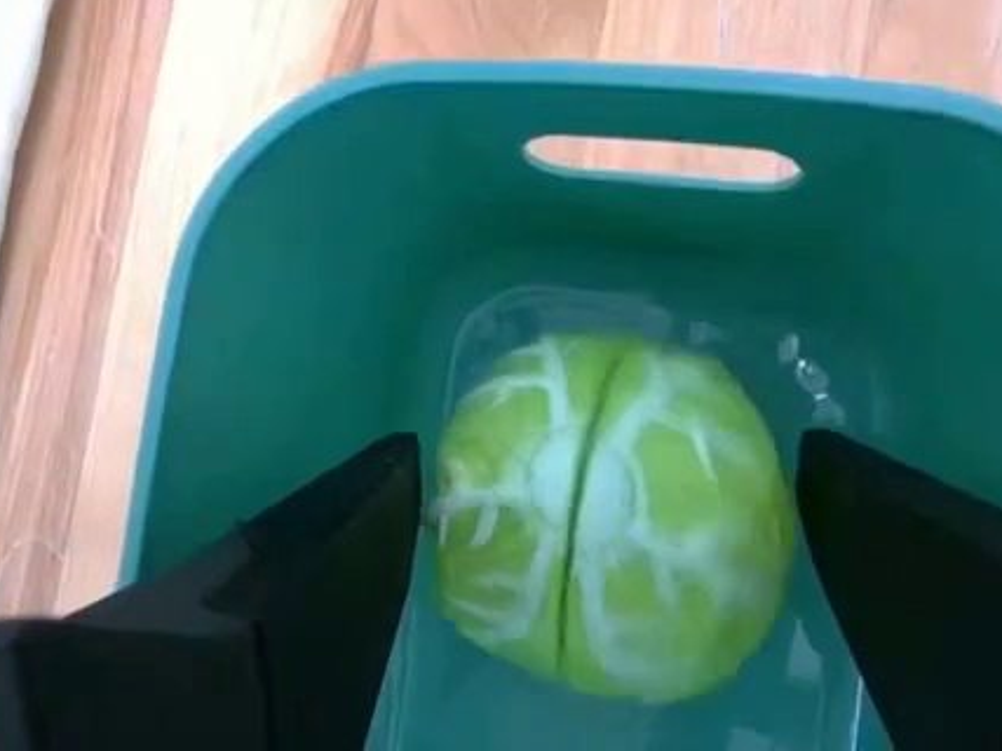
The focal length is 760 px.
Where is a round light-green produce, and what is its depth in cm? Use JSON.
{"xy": [611, 508], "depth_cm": 8.9}
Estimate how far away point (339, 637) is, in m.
0.073
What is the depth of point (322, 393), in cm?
11.2
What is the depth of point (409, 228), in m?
0.114
